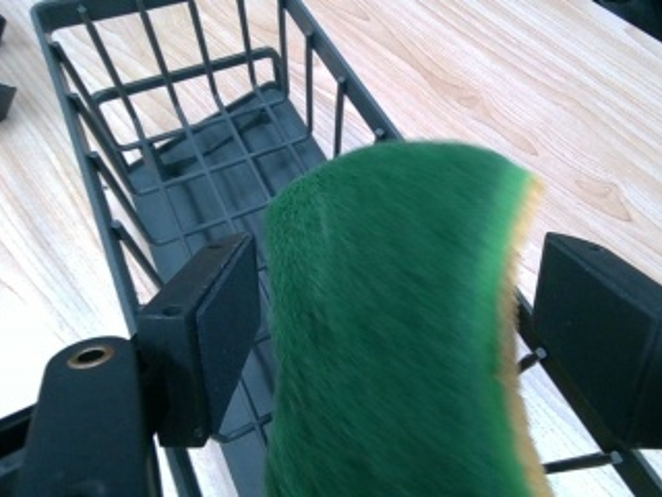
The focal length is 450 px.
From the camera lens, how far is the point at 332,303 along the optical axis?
0.082m

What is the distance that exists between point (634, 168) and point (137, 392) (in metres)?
0.309

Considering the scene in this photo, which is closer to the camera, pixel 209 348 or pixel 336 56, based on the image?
pixel 209 348

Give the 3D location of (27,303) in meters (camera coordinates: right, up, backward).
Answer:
(-0.141, -0.026, -0.219)

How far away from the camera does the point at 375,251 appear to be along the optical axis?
0.084m

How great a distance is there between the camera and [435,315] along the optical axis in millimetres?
78

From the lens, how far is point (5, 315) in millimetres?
216

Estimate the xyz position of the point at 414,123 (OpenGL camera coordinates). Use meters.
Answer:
(0.054, 0.080, -0.283)

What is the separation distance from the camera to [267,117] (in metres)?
0.228

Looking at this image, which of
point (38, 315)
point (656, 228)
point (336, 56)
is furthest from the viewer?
point (656, 228)

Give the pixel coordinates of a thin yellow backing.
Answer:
(524, 398)

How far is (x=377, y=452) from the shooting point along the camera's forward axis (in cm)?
7.1

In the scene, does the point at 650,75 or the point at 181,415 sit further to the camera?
the point at 650,75

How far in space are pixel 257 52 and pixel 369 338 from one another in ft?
0.599

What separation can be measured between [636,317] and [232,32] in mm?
324

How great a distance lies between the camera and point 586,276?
76mm

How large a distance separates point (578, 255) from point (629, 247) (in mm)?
201

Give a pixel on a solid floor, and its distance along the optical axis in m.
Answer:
(193, 156), 0.231 m

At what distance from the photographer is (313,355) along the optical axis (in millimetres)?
81
